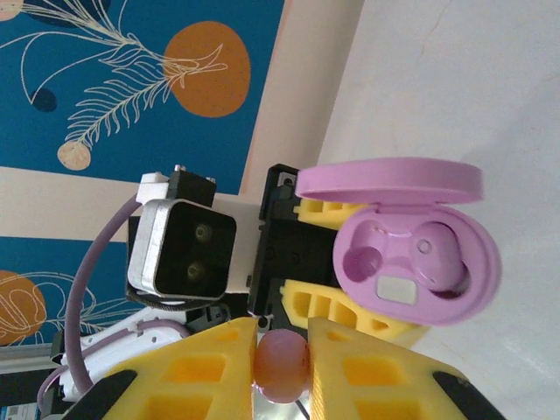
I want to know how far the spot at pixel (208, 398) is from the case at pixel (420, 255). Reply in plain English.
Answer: Best guess: 79 mm.
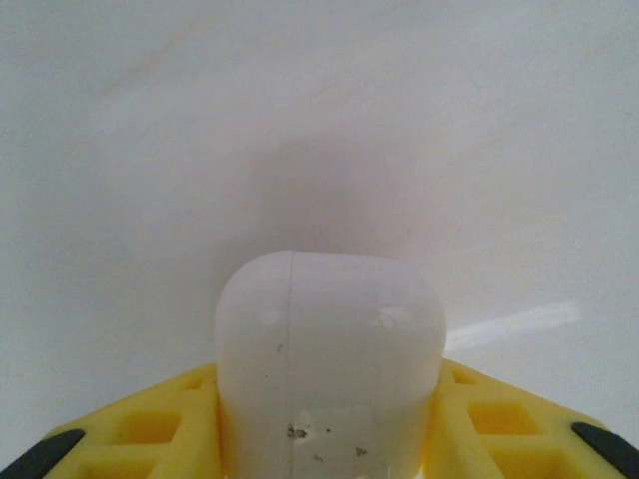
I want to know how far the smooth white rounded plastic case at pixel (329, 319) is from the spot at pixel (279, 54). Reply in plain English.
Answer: Best guess: 82 mm.
